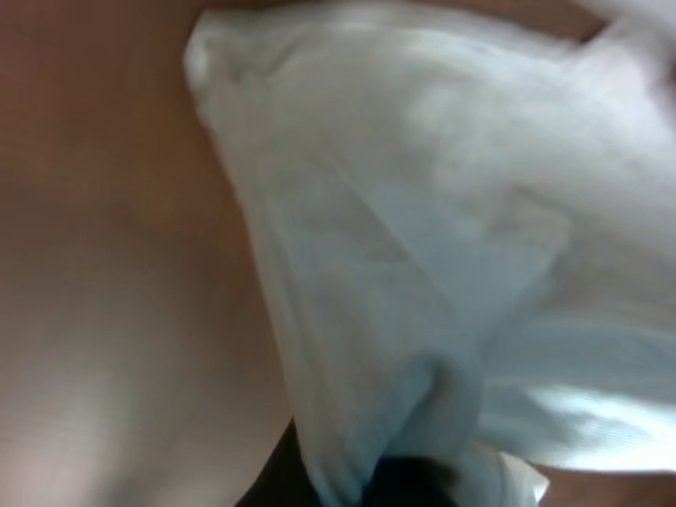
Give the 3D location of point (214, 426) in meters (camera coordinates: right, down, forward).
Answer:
(-0.097, 0.135, 0.356)

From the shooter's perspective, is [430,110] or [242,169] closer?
[242,169]

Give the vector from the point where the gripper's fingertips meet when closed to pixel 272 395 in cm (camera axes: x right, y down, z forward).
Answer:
(-5.2, 8.2, 27.8)

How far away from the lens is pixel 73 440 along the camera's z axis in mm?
321

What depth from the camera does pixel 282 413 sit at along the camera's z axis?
376mm

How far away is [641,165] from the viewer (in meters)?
0.52

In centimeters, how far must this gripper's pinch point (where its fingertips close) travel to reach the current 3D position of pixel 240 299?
27.7

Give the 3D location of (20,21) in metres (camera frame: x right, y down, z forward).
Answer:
(-0.215, -0.157, 0.305)

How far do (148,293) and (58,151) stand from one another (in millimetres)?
117

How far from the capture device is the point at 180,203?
34.4 cm

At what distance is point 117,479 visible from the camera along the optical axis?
1.087 feet

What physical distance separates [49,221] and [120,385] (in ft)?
0.41

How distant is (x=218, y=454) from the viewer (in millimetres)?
358

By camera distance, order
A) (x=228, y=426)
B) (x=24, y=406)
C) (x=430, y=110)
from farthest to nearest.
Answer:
1. (x=430, y=110)
2. (x=228, y=426)
3. (x=24, y=406)

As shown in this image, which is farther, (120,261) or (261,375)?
(261,375)

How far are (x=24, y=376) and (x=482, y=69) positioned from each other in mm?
459

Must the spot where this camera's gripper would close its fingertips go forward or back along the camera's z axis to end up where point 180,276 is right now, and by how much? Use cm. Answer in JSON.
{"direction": "forward", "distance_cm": 25.0}

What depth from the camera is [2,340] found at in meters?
0.30

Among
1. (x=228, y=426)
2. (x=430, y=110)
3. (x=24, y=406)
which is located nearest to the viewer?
(x=24, y=406)

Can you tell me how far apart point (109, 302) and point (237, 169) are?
0.443 ft

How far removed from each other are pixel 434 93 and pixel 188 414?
1.117ft

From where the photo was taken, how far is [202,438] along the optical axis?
0.35 metres

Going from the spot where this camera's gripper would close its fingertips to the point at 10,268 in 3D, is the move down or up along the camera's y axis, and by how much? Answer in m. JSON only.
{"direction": "up", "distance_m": 0.024}

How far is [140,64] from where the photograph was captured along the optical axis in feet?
1.09

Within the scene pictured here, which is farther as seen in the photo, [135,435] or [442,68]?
[442,68]

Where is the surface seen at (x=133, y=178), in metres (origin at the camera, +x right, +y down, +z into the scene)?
(-0.150, -0.055, 0.332)
